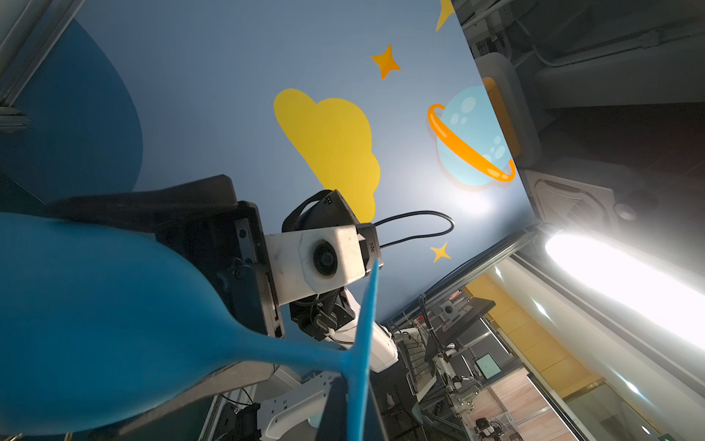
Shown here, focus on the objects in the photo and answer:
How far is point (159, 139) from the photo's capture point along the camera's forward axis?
22.05 inches

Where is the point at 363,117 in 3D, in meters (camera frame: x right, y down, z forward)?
(0.039, -0.282, 0.583)

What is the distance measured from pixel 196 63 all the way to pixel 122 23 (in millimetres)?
129

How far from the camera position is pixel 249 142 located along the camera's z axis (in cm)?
58.1

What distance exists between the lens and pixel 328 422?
0.233 ft

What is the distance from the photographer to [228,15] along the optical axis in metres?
0.48

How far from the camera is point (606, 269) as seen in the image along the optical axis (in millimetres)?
532

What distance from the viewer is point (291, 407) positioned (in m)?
0.51

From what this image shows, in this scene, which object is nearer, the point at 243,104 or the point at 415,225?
the point at 243,104

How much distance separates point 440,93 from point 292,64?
341 mm

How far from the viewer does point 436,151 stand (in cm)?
63.6

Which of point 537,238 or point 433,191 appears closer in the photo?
point 433,191

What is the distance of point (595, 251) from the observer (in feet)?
1.83

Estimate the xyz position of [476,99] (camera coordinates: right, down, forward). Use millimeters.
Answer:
(312, -327, 595)

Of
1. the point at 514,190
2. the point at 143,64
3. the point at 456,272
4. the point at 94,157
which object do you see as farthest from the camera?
the point at 456,272

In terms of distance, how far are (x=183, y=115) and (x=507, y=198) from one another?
2.805ft

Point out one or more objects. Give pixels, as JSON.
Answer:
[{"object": "blue wine glass", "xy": [96, 324]}]

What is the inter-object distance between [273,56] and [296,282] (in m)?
0.53
